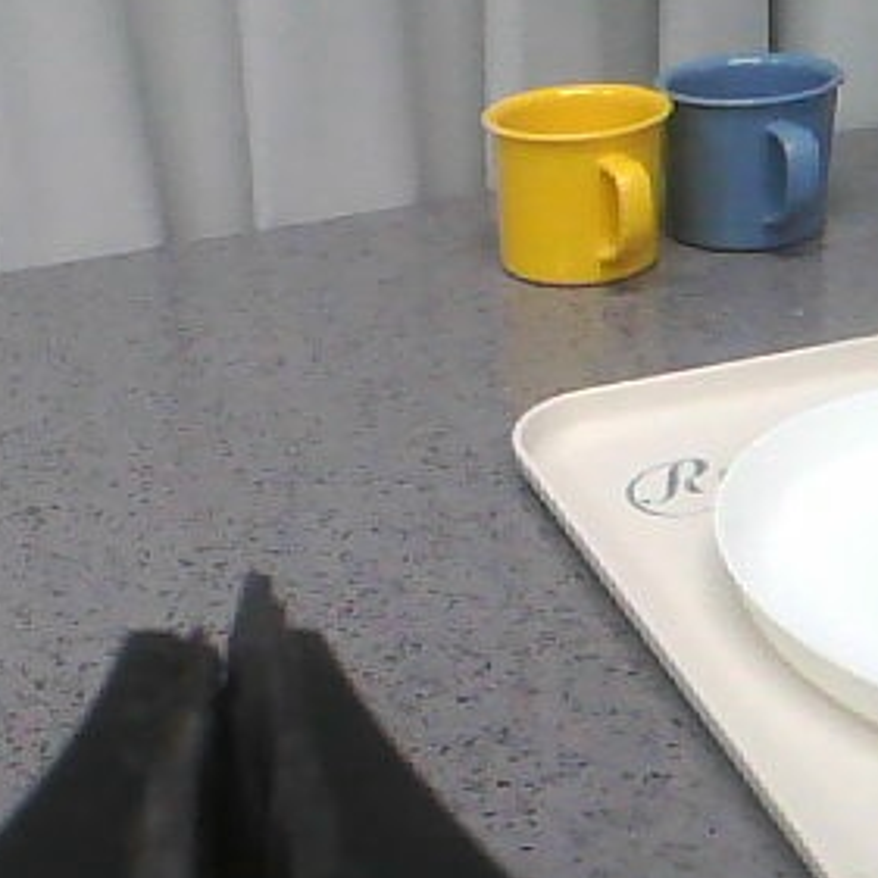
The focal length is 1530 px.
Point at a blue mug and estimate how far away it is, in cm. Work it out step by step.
Pixel: (751, 120)
Edge pixels: (670, 151), (829, 151)
Size in the image = 829 − 670 = 159 px
Physical size ≈ 6.3 cm
Distance = focal length × physical size ÷ size in the image = 1530 × 6.3 ÷ 159 = 60.6 cm
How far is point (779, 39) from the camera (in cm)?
78.8
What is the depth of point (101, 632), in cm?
45.2
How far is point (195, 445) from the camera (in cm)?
55.8
